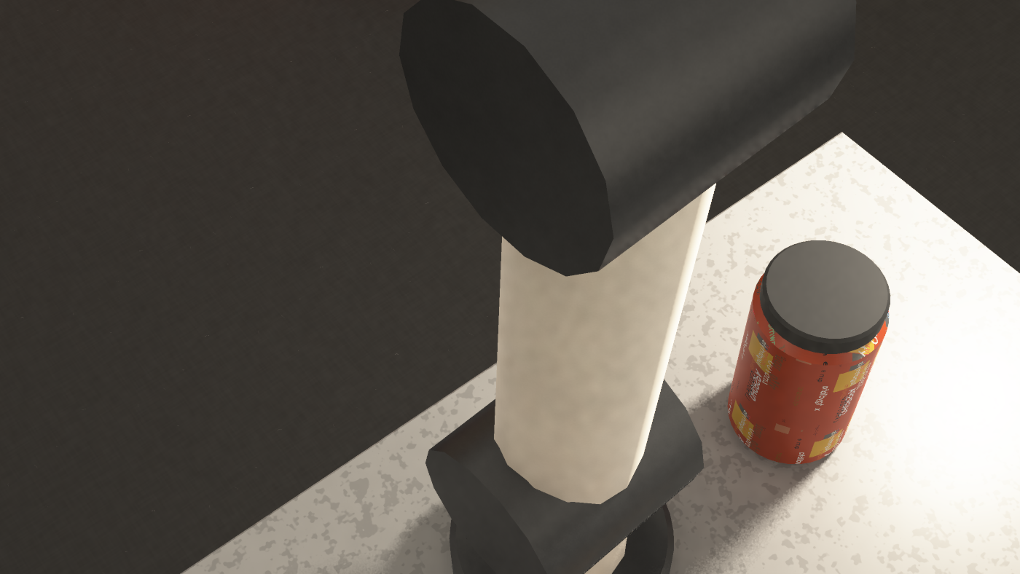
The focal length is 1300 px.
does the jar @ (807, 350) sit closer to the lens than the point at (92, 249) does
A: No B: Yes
B

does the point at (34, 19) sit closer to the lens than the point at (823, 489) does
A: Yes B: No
B

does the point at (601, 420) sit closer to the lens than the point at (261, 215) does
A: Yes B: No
A

